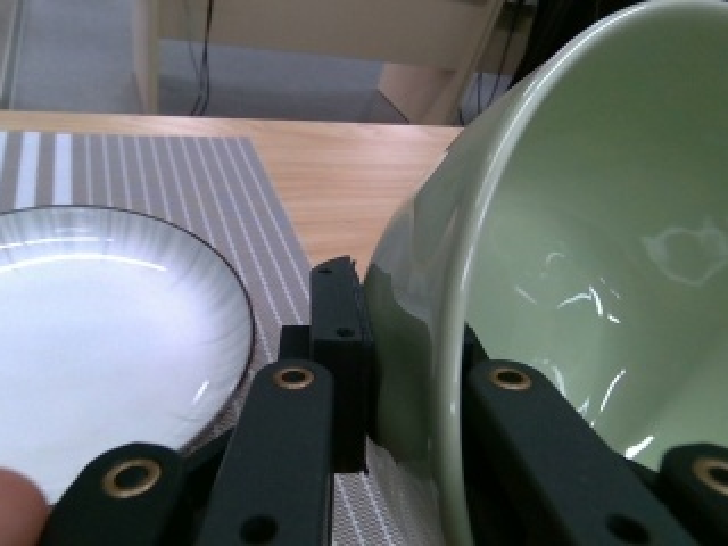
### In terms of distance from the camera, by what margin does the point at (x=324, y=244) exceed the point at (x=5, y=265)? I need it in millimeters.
113 millimeters.

